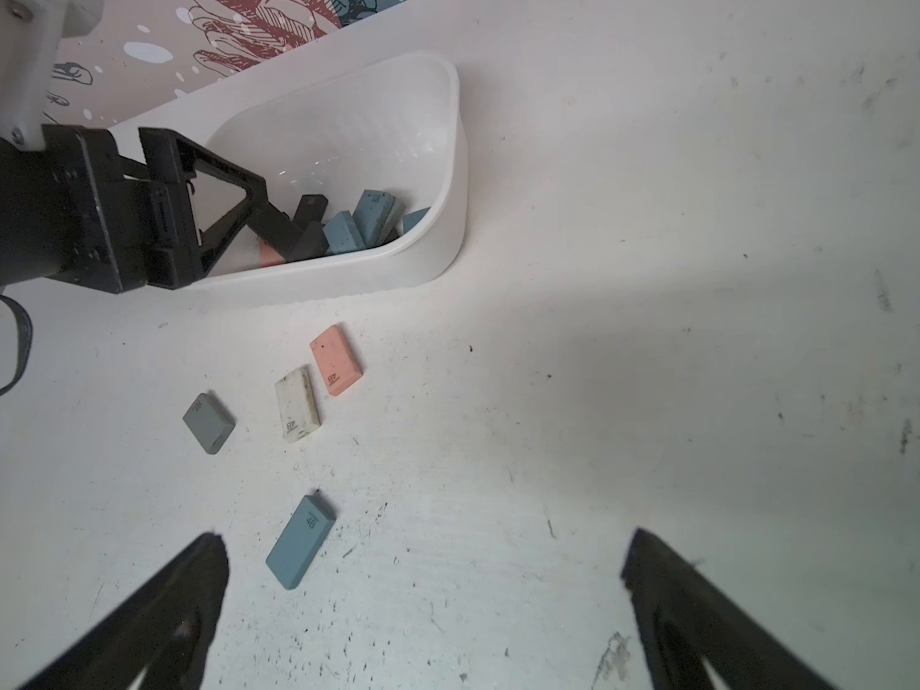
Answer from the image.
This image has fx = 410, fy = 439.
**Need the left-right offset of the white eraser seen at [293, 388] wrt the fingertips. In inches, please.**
3.8 in left to line up with the white eraser seen at [293, 388].

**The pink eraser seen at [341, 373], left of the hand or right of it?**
Looks like left.

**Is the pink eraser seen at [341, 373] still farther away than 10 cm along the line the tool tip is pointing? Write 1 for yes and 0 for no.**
1

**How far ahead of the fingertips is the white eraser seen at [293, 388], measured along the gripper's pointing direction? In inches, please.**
7.3 in more.

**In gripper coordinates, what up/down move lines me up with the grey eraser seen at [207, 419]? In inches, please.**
For the arm to point straight at the grey eraser seen at [207, 419], its up/down shift in gripper coordinates is 4.8 in down.

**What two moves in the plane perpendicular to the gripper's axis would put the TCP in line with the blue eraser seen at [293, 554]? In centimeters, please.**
To center the blue eraser seen at [293, 554] on the tool axis, the gripper moves 8.2 cm left and 14.7 cm down.

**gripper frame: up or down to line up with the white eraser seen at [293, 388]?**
In gripper coordinates, pointing straight at the white eraser seen at [293, 388] requires the gripper to move down.

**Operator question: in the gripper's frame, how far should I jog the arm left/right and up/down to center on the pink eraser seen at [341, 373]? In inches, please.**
The in-plane displacement from the gripper axis to the pink eraser seen at [341, 373] amounts to 2.3 in left and 2.9 in down.

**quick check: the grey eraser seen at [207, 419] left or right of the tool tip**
Left, no doubt.

